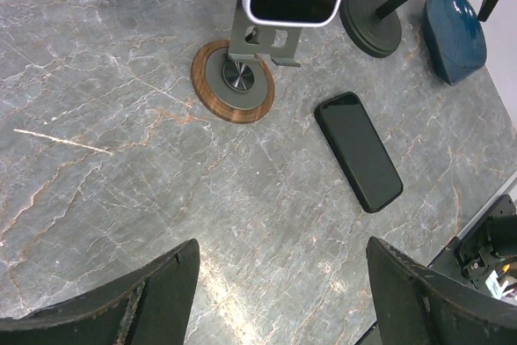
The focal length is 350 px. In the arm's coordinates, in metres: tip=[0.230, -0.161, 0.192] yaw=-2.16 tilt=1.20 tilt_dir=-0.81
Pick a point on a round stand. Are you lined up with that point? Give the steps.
Round stand: pixel (235, 90)
Going straight down, the gripper lands at: (183, 270)
Gap right in the picture ≈ 0.036 m
Gap up in the picture ≈ 0.183 m
Picture right, in the arm's axes = (cos(yaw), sin(yaw)) = (cos(-2.16), sin(-2.16)) = (-0.556, -0.831)
Picture up, in the arm's axes = (-sin(yaw), cos(yaw)) = (0.831, -0.556)
Move = gap right * picture right + gap up * picture up = 0.036 * (-0.556, -0.831) + 0.183 * (0.831, -0.556) = (0.132, -0.132) m
Target = tip + move = (0.230, -0.161) + (0.132, -0.132) = (0.362, -0.293) m
Distance to move = sqrt(0.132^2 + (-0.132)^2) = 0.187 m
Lined up (within 0.02 m)? 0.187 >= 0.02, so no
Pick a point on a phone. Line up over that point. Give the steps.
Phone: pixel (356, 144)
Going straight down, the gripper lands at: (183, 270)
Gap right in the picture ≈ 0.199 m
Gap up in the picture ≈ 0.158 m
Picture right, in the arm's axes = (cos(yaw), sin(yaw)) = (cos(-2.16), sin(-2.16)) = (-0.556, -0.831)
Picture up, in the arm's axes = (-sin(yaw), cos(yaw)) = (0.831, -0.556)
Move = gap right * picture right + gap up * picture up = 0.199 * (-0.556, -0.831) + 0.158 * (0.831, -0.556) = (0.021, -0.253) m
Target = tip + move = (0.230, -0.161) + (0.021, -0.253) = (0.251, -0.414) m
Distance to move = sqrt(0.021^2 + (-0.253)^2) = 0.254 m
Lined up already (within 0.02 m)? 0.254 >= 0.02, so no
